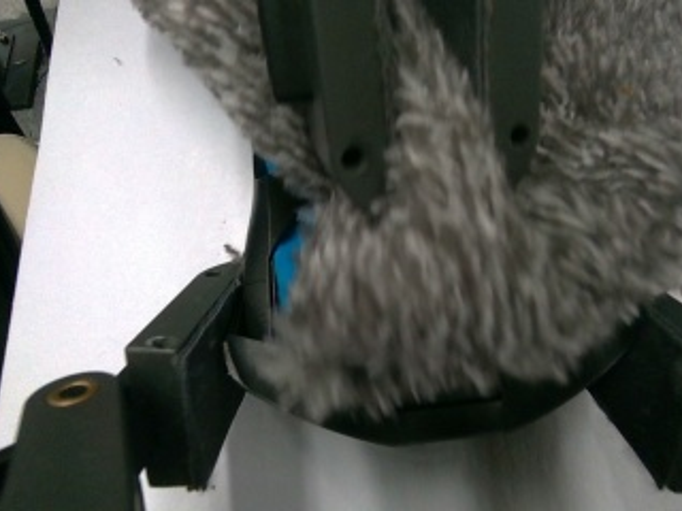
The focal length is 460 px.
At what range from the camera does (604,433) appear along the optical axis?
95 mm

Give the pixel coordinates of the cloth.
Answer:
(557, 213)

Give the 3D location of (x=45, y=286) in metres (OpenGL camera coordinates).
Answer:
(-0.073, -0.008, -0.119)

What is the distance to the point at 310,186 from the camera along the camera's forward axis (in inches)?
2.42

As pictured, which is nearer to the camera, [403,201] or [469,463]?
[403,201]

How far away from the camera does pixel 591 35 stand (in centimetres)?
8.5

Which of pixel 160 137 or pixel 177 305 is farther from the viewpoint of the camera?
pixel 160 137

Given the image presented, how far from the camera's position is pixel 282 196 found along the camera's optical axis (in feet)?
0.269

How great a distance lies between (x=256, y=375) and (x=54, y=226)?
0.298ft

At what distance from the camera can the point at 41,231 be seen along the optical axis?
0.416ft

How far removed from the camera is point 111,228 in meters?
0.126

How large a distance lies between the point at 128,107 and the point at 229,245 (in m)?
0.063

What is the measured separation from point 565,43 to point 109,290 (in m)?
0.115

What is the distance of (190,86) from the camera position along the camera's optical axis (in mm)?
148

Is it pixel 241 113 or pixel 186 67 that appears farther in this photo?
pixel 186 67

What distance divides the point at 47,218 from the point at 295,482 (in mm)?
95

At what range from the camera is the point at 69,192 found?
132mm

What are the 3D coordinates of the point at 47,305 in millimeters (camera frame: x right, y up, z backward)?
(-71, -12, -117)
